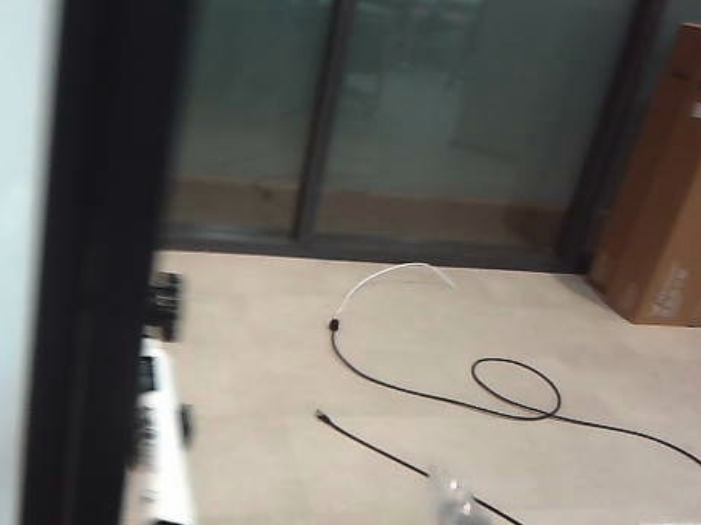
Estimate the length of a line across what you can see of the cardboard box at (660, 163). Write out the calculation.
Actual size ≈ 89.9 cm
Endpoints: (660, 75), (660, 323)
Size in pixels = 323 - 75 = 248 px
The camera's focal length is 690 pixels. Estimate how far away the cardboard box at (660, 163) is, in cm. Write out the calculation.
Distance from the camera = focal length × actual size / size in pixels = 690 × 89.9 / 248 = 250.1 cm
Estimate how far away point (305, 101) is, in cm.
232.3
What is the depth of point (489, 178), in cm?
263.1
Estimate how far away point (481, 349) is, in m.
2.184
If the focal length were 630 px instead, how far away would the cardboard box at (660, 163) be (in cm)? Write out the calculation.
Distance from the camera = focal length × actual size / size in pixels = 630 × 89.9 / 248 = 228.4 cm
